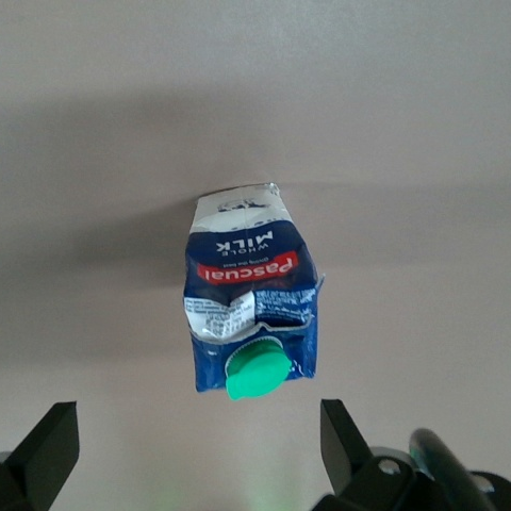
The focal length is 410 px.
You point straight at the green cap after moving 27 mm right and 3 mm up.
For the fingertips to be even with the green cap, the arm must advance 35 mm.
